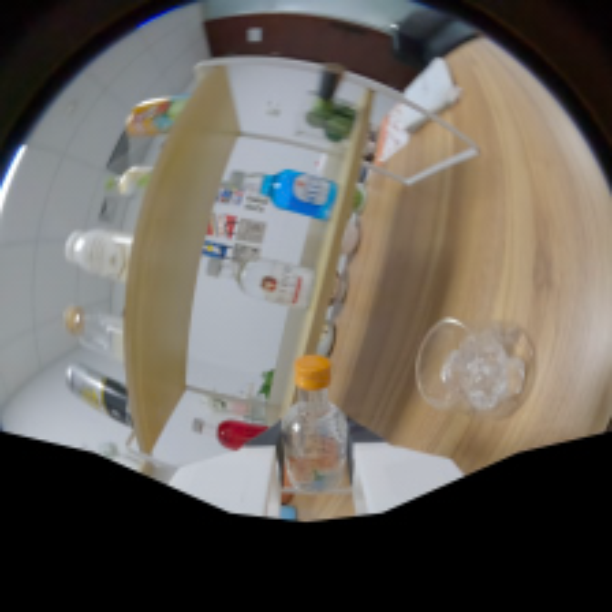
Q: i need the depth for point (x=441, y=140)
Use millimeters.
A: about 267 mm
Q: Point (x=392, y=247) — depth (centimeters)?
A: about 41.5 cm
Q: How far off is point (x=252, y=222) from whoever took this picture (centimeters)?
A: about 190.8 cm
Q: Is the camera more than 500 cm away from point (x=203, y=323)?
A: no
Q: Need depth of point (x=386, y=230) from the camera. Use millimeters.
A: about 450 mm
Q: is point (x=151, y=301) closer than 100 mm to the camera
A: no
